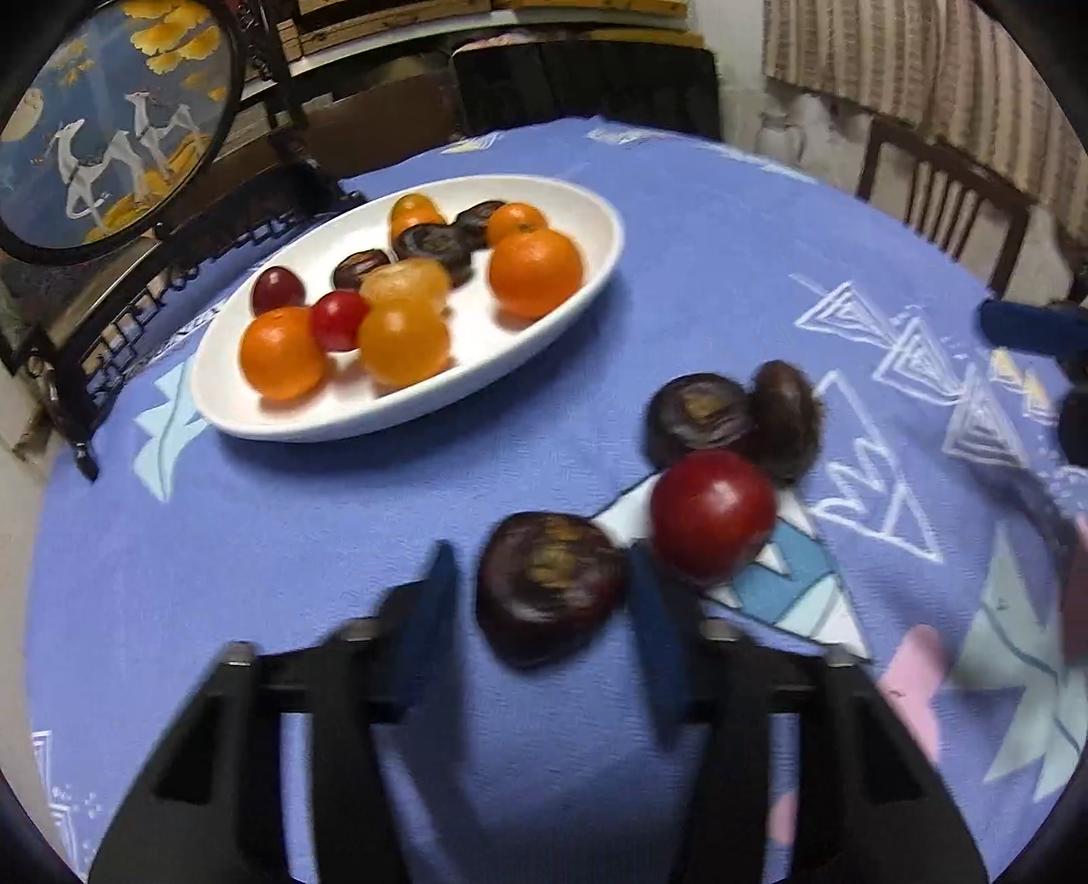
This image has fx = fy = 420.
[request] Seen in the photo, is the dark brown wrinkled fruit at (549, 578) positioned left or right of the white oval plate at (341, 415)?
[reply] right
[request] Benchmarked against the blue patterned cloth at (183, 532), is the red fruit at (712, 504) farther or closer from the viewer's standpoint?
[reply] closer
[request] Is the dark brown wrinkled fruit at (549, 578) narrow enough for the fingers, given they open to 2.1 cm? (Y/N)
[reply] N
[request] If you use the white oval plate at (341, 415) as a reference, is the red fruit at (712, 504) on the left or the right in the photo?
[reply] right
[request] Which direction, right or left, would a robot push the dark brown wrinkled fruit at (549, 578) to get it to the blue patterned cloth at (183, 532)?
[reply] left
